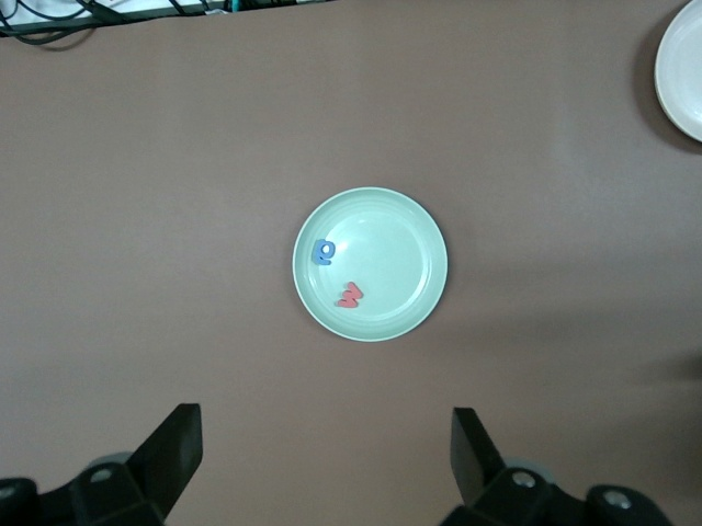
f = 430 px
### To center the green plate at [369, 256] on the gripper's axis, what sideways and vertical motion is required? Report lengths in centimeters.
2.9 cm to the right / 4.1 cm up

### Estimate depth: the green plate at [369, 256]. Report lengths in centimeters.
57.0 cm

